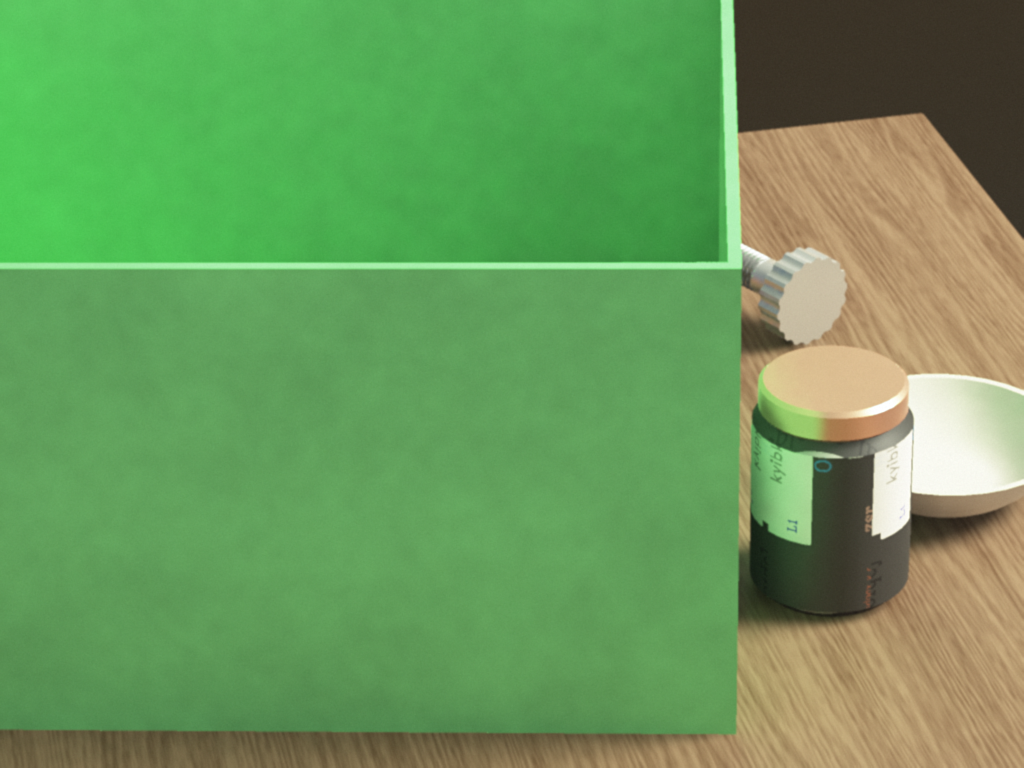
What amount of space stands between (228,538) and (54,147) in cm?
32.0

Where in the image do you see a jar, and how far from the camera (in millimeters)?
(831, 481), 1494 millimeters

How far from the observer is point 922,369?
1.74 m

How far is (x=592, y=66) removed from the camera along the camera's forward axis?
64.21 inches

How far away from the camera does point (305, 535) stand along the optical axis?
1.42 meters

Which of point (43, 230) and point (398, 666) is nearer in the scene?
point (398, 666)

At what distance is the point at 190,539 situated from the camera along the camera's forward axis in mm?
1420

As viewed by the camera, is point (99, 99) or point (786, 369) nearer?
point (786, 369)

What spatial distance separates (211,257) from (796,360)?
0.32 meters

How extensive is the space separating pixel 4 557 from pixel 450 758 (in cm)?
20.4

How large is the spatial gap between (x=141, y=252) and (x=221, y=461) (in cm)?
30.9

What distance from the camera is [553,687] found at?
1447 millimetres

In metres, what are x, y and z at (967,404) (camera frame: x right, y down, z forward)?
(0.221, 0.010, 1.665)

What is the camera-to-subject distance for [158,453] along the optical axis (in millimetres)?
1401

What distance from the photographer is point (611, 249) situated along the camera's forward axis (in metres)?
1.68

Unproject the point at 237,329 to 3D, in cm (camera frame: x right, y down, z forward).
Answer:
(-11.0, -2.2, 137.3)

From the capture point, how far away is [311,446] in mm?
1397

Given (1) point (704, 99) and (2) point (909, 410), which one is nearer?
(2) point (909, 410)
